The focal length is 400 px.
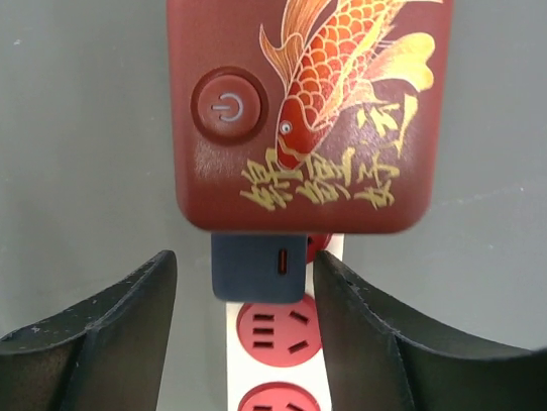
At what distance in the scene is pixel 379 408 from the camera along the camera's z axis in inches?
2.97

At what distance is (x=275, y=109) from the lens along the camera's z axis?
83mm

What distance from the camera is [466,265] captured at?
187 mm

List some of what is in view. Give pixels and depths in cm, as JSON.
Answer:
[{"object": "red koi block", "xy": [310, 91], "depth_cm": 8.2}, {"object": "dark blue plug", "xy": [256, 268], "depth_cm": 12.0}]

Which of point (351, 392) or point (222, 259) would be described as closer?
point (351, 392)

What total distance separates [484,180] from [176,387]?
18.3cm

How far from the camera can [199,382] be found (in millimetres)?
206

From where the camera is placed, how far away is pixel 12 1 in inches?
6.15

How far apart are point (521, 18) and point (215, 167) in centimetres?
14.7

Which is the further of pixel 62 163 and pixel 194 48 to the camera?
pixel 62 163

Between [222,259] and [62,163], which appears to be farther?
[62,163]

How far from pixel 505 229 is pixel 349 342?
124 mm

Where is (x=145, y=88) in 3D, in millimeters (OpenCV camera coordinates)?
(-55, -50, 166)

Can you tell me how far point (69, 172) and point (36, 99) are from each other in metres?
0.03

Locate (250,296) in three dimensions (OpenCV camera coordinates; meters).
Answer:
(-0.007, 0.028, 0.123)

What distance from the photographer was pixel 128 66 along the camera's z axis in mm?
163

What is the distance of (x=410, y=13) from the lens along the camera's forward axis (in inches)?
3.12

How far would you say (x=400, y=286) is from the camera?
19.0 cm
